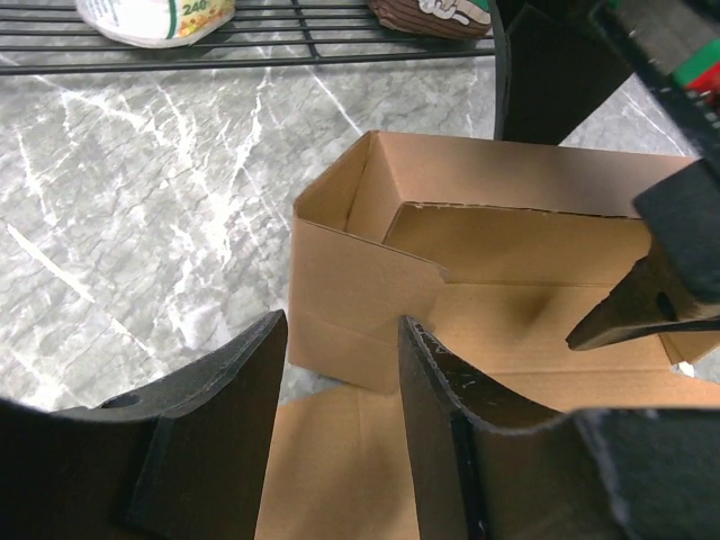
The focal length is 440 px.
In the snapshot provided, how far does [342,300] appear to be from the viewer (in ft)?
0.49

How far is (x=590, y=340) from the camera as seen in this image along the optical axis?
156 mm

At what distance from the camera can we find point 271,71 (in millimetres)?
304

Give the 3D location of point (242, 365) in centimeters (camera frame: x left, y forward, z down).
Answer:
(2.6, 9.9, 2.1)

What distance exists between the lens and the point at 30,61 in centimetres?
27.3

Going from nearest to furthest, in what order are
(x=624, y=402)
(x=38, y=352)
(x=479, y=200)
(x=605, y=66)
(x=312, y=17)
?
(x=479, y=200) < (x=605, y=66) < (x=38, y=352) < (x=624, y=402) < (x=312, y=17)

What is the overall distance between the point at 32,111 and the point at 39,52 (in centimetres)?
5.3

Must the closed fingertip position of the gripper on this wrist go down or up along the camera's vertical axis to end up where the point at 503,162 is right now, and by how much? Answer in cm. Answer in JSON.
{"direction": "up", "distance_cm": 5.7}

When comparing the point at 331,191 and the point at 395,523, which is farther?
the point at 395,523

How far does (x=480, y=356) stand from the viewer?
0.718 feet

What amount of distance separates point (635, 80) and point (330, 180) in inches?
13.95

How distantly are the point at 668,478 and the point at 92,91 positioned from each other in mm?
328

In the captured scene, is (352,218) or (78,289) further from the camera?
(78,289)

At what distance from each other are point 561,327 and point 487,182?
0.411 feet

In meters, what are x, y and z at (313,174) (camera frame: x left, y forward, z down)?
(0.027, 0.264, -0.059)

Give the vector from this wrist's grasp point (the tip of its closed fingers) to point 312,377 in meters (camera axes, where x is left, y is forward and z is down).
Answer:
(0.016, 0.055, 0.031)

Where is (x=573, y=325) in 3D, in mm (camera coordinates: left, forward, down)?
(-115, 235, 28)

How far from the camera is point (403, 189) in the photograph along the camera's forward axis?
5.27 inches

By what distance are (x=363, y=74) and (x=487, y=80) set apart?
0.10 meters

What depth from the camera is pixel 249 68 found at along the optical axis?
0.30m

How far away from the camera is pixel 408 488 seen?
0.18 meters

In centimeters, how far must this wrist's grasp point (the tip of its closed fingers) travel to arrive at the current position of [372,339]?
1.7

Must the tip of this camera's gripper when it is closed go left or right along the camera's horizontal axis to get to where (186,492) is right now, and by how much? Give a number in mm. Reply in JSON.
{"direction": "left", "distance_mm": 21}

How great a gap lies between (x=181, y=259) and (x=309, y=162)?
0.316ft

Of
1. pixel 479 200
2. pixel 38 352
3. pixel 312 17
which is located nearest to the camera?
pixel 479 200

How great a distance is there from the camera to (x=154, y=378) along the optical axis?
193 mm
